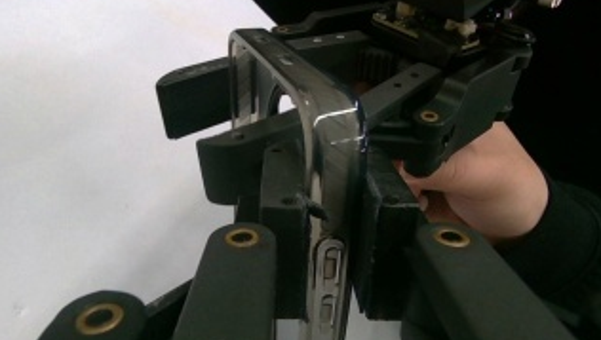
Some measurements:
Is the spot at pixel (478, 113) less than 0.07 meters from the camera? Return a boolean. False
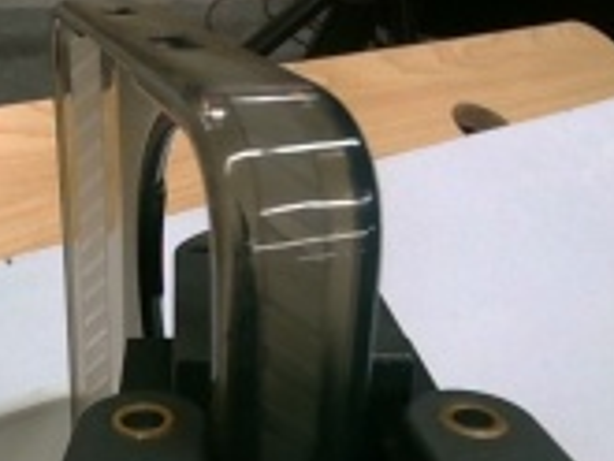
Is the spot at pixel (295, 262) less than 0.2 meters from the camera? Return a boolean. True
